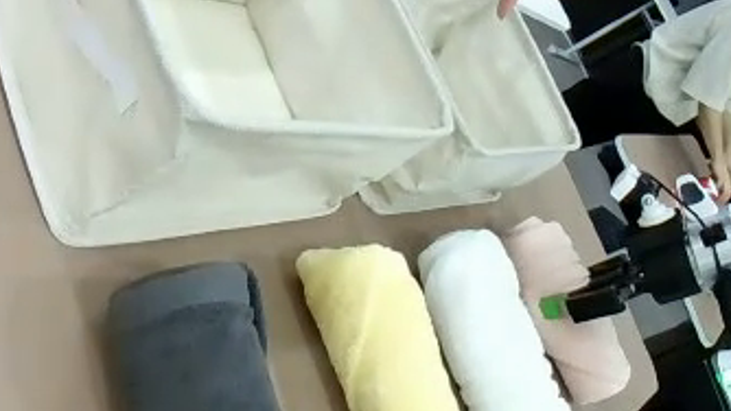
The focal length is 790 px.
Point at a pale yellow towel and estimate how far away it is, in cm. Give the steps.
Pixel: (366, 300)
Opposite edges: (348, 406), (444, 370)
Apparent span = √((444 - 348)² + (406 - 370)²) = 103 px
Real span ≈ 7.3 cm
Depth = focal length × real span / apparent span = 790 × 7.3 / 103 = 56.0 cm
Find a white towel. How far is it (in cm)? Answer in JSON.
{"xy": [486, 333], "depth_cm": 66.3}
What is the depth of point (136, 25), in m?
0.373
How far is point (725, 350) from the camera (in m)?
2.049
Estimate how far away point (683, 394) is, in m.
2.065
